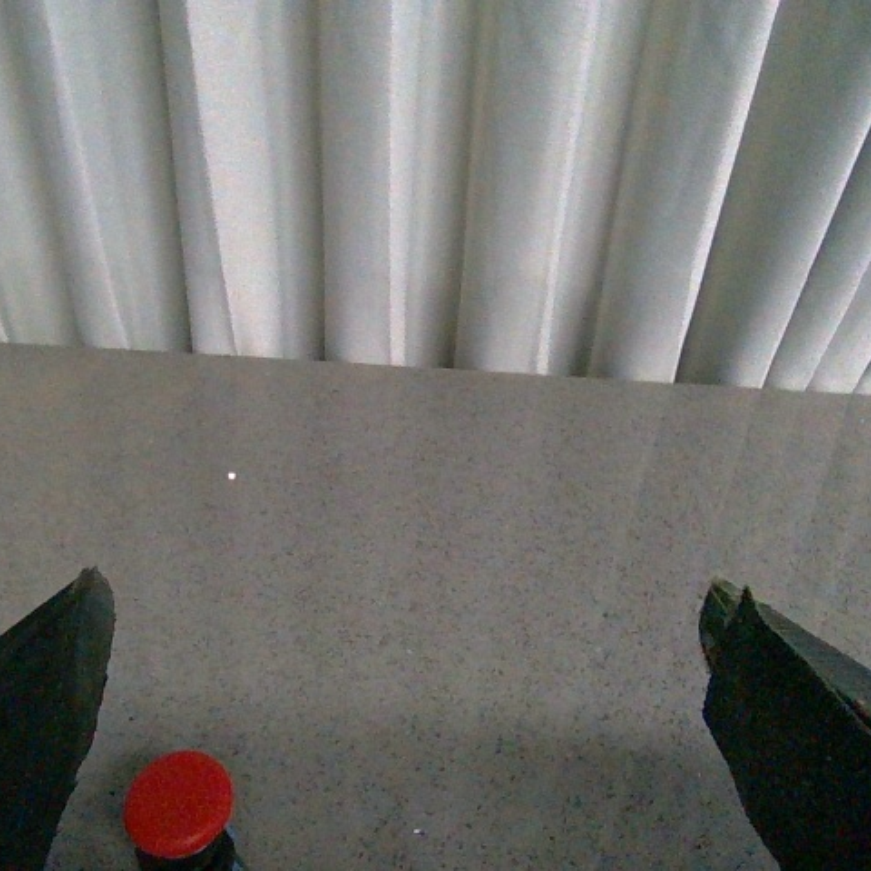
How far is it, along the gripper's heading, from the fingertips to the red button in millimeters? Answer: 77
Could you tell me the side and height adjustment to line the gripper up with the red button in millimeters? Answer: left: 63 and down: 165
